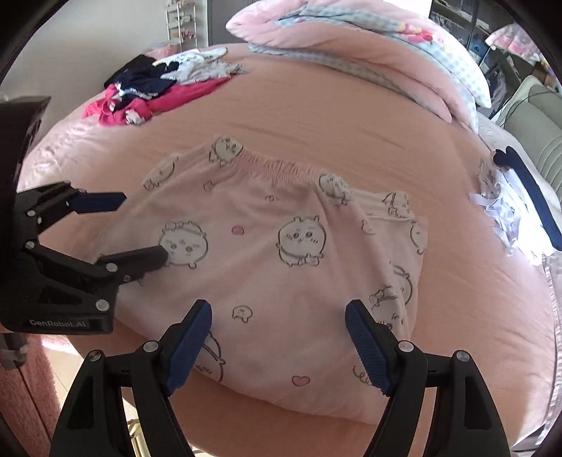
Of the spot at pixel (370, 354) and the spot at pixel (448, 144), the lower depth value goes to the spot at pixel (370, 354).
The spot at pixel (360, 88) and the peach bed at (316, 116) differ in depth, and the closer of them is the peach bed at (316, 116).
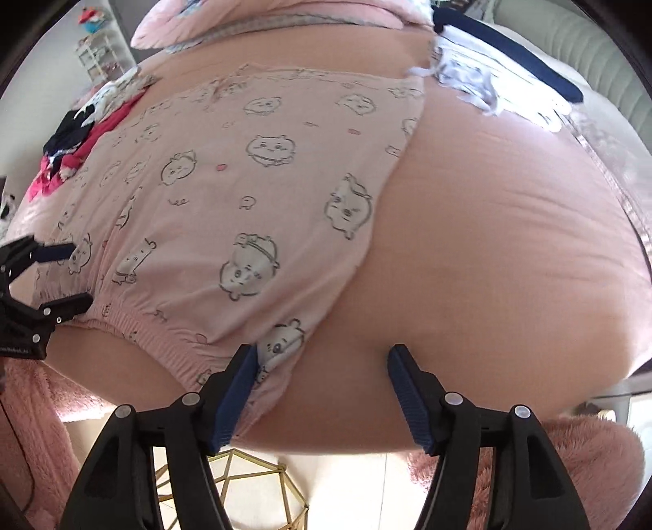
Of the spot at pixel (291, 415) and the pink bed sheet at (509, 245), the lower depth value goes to the spot at pixel (291, 415).
